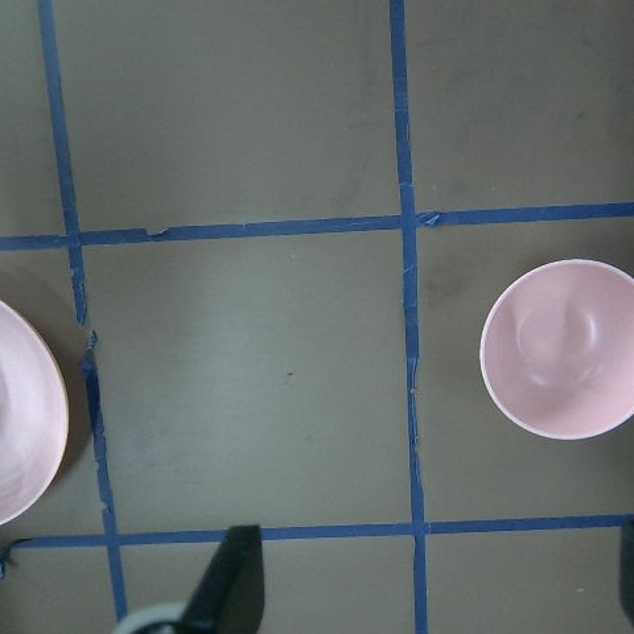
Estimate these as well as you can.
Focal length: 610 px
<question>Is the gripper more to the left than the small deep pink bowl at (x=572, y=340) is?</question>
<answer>yes</answer>
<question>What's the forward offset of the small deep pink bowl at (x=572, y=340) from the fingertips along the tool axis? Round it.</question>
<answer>approximately 29 cm</answer>
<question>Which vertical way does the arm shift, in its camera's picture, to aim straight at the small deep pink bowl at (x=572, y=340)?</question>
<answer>up</answer>
